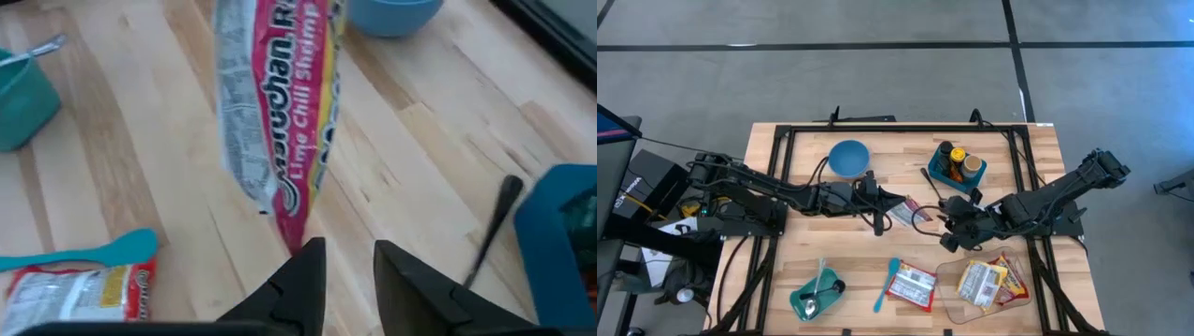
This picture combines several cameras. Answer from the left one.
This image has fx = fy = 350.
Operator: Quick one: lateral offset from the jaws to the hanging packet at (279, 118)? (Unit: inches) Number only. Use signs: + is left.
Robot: 1.0
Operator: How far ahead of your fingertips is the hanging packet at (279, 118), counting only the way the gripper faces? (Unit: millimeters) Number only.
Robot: 37
